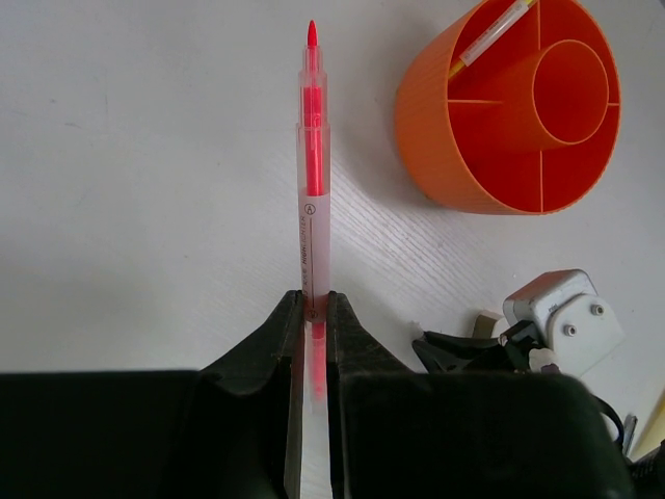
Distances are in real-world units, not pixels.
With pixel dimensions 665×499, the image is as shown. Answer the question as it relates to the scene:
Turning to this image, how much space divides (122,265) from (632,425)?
0.56 metres

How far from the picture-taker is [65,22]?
258 mm

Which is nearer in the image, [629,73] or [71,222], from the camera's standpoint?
[71,222]

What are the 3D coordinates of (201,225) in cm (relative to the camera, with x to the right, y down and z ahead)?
(-9.8, -2.2, 29.5)

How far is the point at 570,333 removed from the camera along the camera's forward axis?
0.20 metres

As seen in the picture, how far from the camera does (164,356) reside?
0.29m

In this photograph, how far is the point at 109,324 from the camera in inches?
11.08

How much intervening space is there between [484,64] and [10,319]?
0.37 metres

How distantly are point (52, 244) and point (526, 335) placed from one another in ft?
0.96

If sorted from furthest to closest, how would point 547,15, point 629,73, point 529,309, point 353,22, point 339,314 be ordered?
point 629,73
point 353,22
point 547,15
point 529,309
point 339,314

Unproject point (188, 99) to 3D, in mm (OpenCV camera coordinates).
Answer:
(-104, -110, 285)

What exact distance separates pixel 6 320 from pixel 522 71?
0.36 metres

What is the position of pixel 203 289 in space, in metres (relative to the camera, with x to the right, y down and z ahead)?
(-0.098, 0.025, 0.300)

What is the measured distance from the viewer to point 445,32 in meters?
0.27

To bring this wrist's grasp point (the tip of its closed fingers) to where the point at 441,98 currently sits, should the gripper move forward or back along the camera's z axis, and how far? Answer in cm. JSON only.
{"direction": "forward", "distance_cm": 10.1}

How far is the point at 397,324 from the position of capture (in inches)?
13.96

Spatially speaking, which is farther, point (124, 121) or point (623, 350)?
point (623, 350)

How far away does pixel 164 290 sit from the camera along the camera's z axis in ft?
0.96

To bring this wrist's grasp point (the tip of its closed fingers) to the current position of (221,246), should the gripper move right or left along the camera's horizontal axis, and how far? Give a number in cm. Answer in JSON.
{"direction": "left", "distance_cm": 7.8}

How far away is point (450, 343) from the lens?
322mm

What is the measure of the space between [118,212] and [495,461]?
29.8 centimetres

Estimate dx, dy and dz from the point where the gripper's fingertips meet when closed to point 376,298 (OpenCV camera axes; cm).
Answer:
(4.1, 2.1, 19.6)

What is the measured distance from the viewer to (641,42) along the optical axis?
0.42 meters

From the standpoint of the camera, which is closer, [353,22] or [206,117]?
[206,117]

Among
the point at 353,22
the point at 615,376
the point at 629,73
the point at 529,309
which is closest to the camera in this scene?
the point at 529,309

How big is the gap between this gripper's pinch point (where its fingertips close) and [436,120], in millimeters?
163

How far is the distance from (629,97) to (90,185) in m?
0.51
